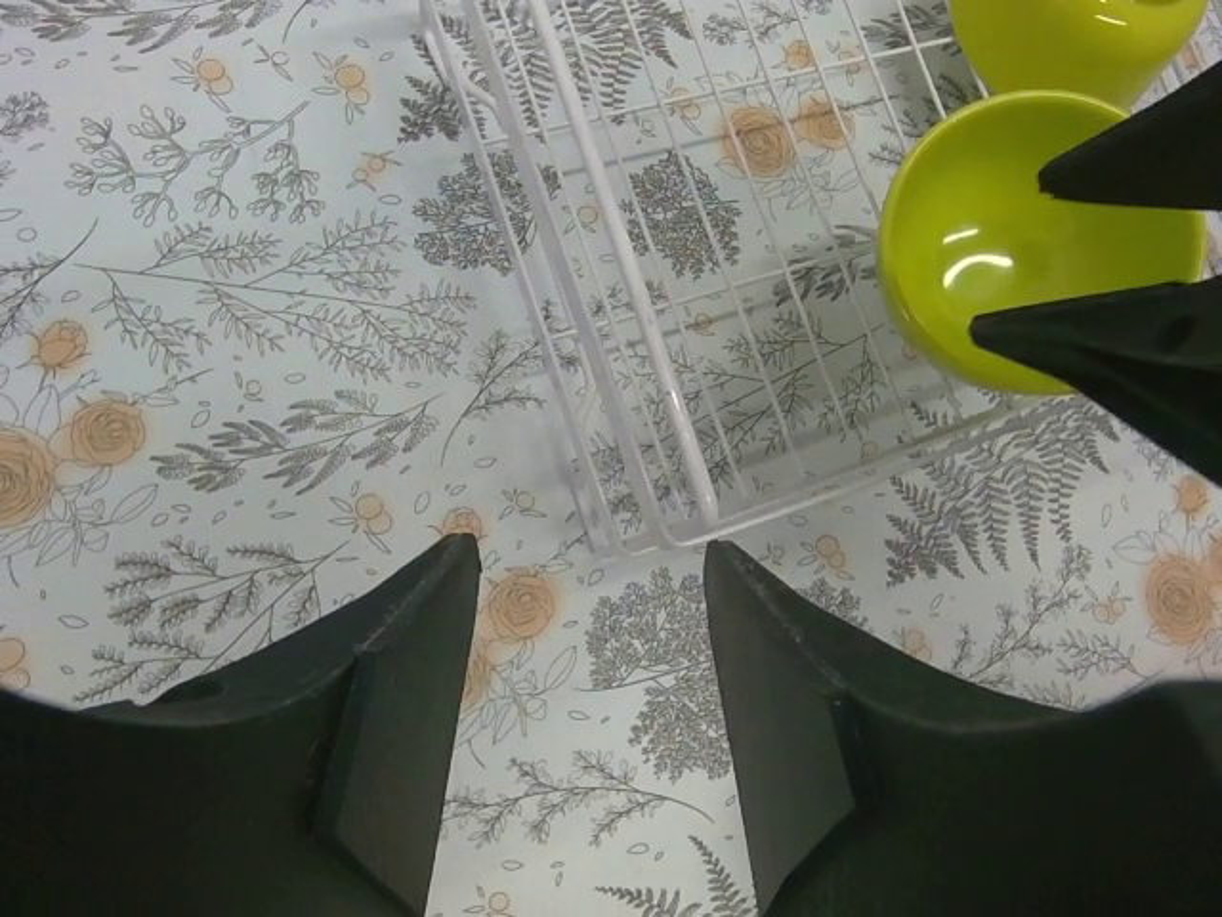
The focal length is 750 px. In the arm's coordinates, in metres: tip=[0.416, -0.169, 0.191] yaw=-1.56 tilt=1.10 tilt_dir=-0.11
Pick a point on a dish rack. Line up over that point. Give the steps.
Dish rack: at (684, 163)
Spot straight below the gripper: (503, 591)
Offset right in the picture: about 0.078 m
Offset up in the picture: about 0.201 m
Picture right, in the arm's axes = (cos(yaw), sin(yaw)) = (cos(-1.56), sin(-1.56)) = (0.011, -1.000)
Picture up, in the arm's axes = (-sin(yaw), cos(yaw)) = (1.000, 0.011)
Move = offset right * picture right + offset up * picture up = 0.078 * (0.011, -1.000) + 0.201 * (1.000, 0.011) = (0.202, -0.076) m
New position = tip + move = (0.416, -0.169) + (0.202, -0.076) = (0.618, -0.245) m
Distance to move = sqrt(0.202^2 + (-0.076)^2) = 0.216 m
Already lined up (within 0.02 m)? 0.216 >= 0.02, so no
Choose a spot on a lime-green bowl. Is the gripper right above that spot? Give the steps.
Lime-green bowl: at (974, 243)
Spot straight below the gripper: (503, 591)
Offset right in the picture: about 0.176 m
Offset up in the picture: about 0.136 m
Picture right, in the arm's axes = (cos(yaw), sin(yaw)) = (cos(-1.56), sin(-1.56)) = (0.011, -1.000)
Picture up, in the arm's axes = (-sin(yaw), cos(yaw)) = (1.000, 0.011)
Move = offset right * picture right + offset up * picture up = 0.176 * (0.011, -1.000) + 0.136 * (1.000, 0.011) = (0.138, -0.175) m
New position = tip + move = (0.416, -0.169) + (0.138, -0.175) = (0.554, -0.344) m
Distance to move = sqrt(0.138^2 + (-0.175)^2) = 0.223 m
Lined up (within 0.02 m)? 0.223 >= 0.02, so no
